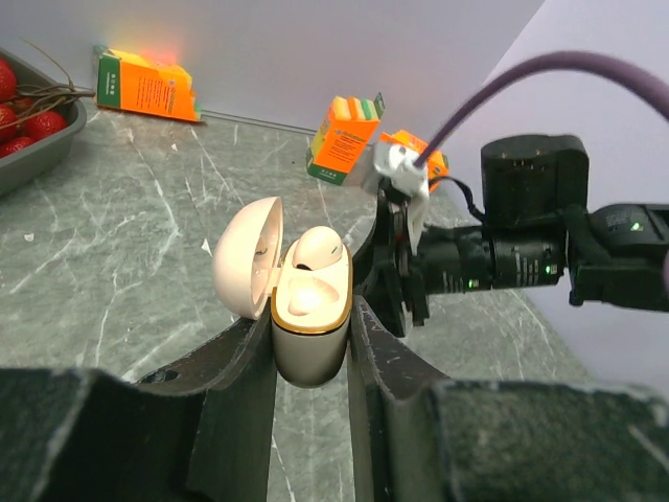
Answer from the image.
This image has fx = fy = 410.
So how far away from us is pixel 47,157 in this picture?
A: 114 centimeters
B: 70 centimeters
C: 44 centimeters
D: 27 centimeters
C
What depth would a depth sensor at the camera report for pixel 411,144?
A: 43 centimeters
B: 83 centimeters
B
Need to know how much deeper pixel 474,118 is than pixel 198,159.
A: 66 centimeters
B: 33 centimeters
B
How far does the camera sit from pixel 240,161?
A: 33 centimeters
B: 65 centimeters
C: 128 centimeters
B
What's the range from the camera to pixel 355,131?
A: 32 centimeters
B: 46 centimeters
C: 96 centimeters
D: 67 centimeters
D
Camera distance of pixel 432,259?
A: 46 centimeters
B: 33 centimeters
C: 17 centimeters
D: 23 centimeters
B
